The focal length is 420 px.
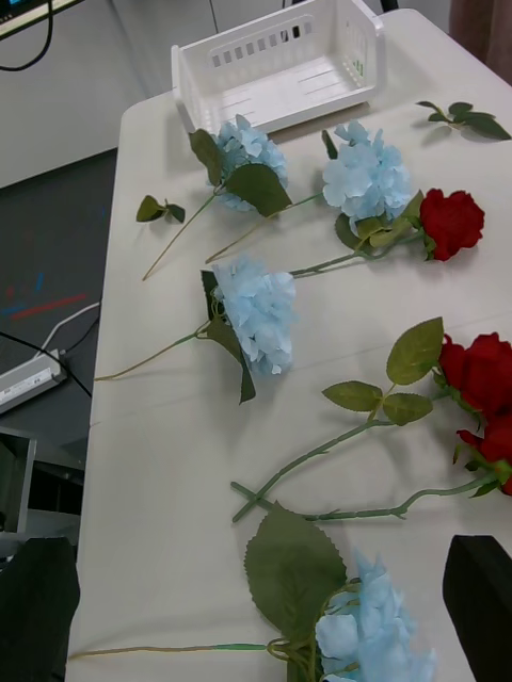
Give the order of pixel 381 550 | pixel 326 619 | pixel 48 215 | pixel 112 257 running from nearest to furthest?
1. pixel 326 619
2. pixel 381 550
3. pixel 112 257
4. pixel 48 215

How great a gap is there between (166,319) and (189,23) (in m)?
2.118

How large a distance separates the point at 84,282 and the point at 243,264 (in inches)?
65.66

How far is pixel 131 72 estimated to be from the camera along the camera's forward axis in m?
2.192

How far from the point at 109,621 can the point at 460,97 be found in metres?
0.900

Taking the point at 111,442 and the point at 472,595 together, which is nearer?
the point at 472,595

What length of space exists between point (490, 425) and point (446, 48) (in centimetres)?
81.6

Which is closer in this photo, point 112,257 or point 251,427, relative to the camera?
point 251,427

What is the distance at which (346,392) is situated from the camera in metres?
0.422

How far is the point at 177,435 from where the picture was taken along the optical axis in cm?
47.9

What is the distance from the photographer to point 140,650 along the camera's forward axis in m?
0.366

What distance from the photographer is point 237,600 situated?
0.368 m

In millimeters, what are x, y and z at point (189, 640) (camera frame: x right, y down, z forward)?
(-53, 260, 360)

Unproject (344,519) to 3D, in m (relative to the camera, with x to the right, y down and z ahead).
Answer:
(0.086, 0.163, 0.384)

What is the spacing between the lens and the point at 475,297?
0.480 metres

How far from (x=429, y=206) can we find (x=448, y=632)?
433 mm

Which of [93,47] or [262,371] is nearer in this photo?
[262,371]

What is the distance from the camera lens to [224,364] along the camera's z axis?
1.698ft

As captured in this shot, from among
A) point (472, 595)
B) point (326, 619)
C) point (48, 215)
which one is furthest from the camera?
point (48, 215)

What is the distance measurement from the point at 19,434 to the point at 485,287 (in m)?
0.754

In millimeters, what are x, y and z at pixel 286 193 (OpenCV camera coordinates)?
(53, -221, 620)

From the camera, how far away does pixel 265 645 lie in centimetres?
34.5

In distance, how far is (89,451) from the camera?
1.634 feet
